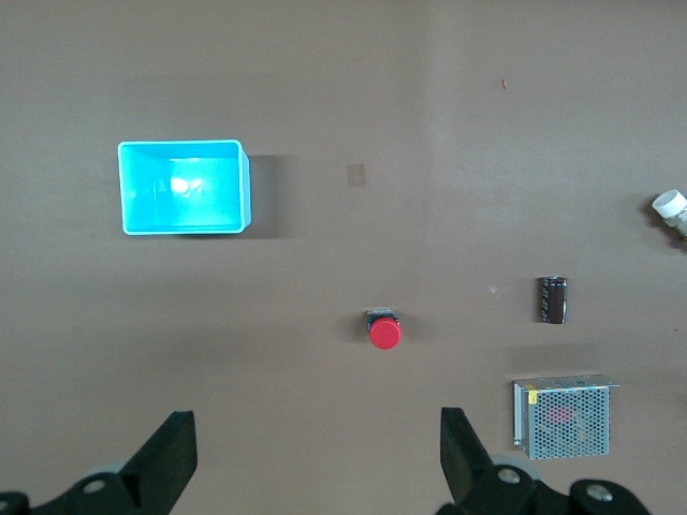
Operator: How far away from the viewer does the cyan box sit? Roughly is fine.
Robot: 56 cm
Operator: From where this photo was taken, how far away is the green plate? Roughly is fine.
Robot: not in this picture
